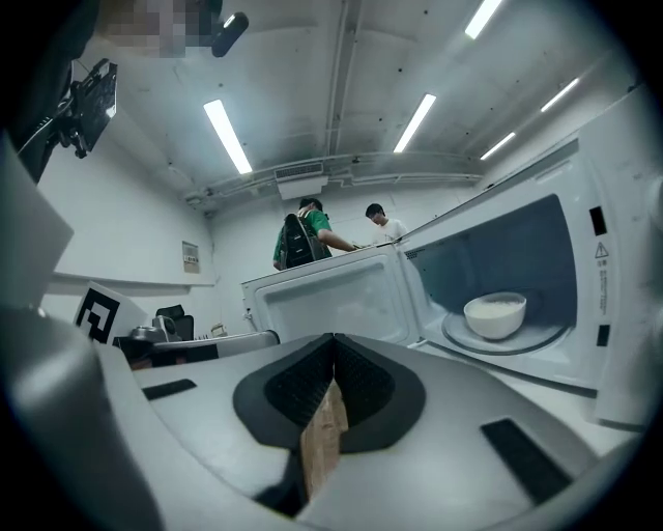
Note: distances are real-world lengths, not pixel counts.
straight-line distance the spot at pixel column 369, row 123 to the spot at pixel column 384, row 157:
0.8 m.
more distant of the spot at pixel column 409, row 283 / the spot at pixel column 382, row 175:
The spot at pixel column 382, row 175.
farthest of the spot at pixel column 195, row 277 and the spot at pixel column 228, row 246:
The spot at pixel column 228, row 246.
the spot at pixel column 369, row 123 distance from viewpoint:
2.4 m.
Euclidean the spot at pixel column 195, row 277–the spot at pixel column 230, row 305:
0.9 m.
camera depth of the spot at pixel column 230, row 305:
2.8 m.
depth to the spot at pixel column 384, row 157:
3.0 m.
